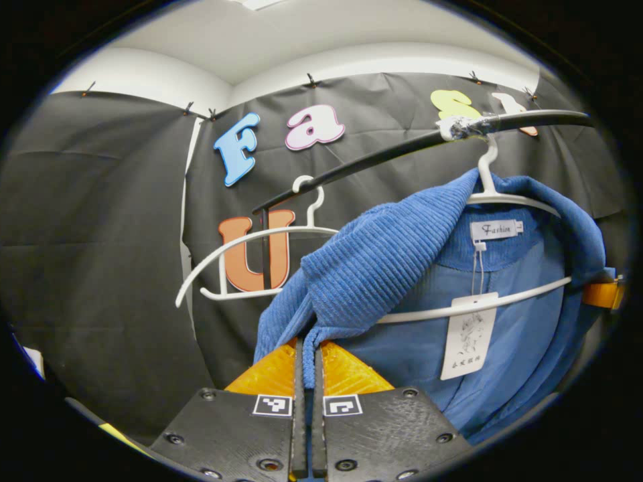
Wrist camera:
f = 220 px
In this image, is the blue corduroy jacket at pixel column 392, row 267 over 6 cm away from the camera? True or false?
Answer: True.
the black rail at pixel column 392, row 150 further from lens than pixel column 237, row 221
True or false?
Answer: False.
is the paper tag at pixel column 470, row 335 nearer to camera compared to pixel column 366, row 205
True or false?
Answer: True.
